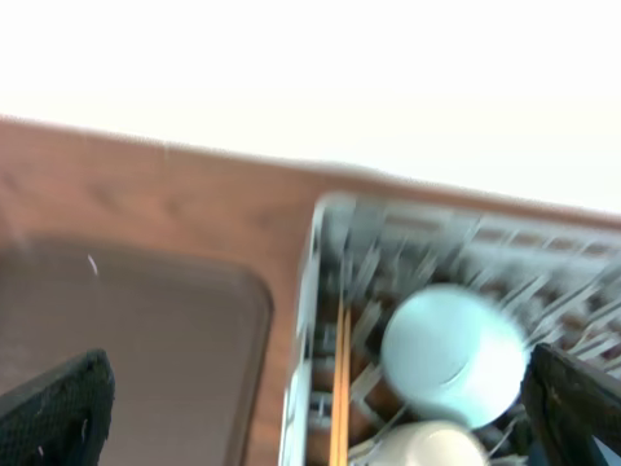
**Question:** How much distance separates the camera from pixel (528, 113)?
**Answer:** 45.6 cm from the camera.

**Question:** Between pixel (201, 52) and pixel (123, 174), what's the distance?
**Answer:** The distance is about 20.1 cm.

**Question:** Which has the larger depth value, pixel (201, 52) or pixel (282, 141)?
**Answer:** Pixel (282, 141) is deeper.

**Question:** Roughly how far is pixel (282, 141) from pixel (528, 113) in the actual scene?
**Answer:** That's roughly 28.6 cm.

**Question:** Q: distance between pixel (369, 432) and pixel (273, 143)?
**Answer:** ~35.2 cm

